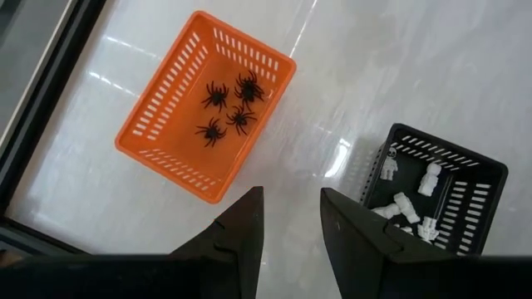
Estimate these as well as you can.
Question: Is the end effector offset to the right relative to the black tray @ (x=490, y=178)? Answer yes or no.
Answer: No.

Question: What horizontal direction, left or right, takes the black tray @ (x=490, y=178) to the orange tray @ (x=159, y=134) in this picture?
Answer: left

